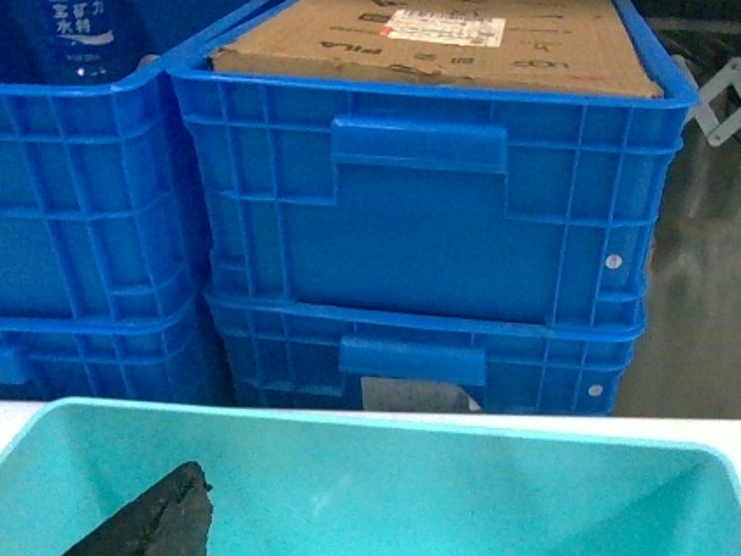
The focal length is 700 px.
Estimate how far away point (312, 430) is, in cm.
32.3
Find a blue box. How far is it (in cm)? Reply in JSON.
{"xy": [484, 204], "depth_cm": 44.0}
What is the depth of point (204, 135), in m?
0.434
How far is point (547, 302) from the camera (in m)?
0.479
